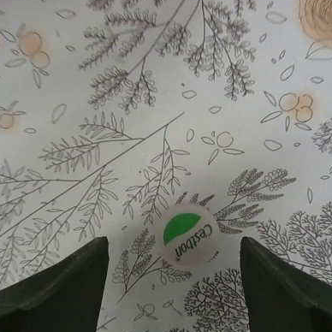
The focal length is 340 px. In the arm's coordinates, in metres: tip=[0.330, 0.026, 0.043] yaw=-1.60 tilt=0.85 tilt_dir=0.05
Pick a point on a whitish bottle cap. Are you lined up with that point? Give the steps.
Whitish bottle cap: pixel (189, 236)
Where the gripper would land if lowered vertically: (177, 239)
Offset right in the picture ≈ 0.006 m
Offset up in the picture ≈ 0.002 m
Picture right, in the arm's axes = (cos(yaw), sin(yaw)) = (cos(-1.60), sin(-1.60)) = (-0.029, -1.000)
Picture up, in the arm's axes = (-sin(yaw), cos(yaw)) = (1.000, -0.029)
Move = offset right × picture right + offset up × picture up = 0.006 × (-0.029, -1.000) + 0.002 × (1.000, -0.029) = (0.002, -0.006) m
New position = tip + move = (0.330, 0.026) + (0.002, -0.006) = (0.332, 0.020) m
Distance to move = √(0.002² + (-0.006)²) = 0.006 m
Lined up (within 0.02 m)? 0.006 < 0.02, so yes
